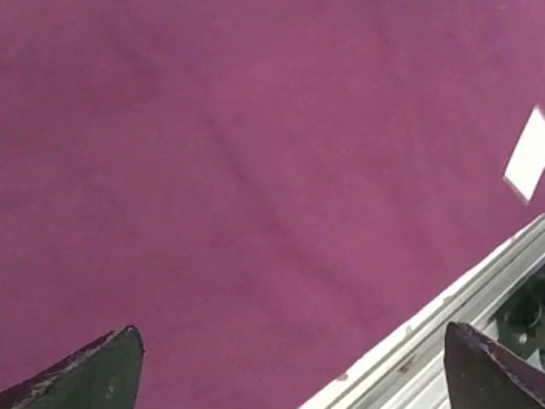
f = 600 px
How far should I advance the hand so its fingertips are level with the maroon cloth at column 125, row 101?
Options: 978 mm | 284 mm | 527 mm | 153 mm
153 mm
How big is the sideways gap from the hand to the maroon cloth, and which way?
Options: left: 85 mm | right: 85 mm
left: 85 mm
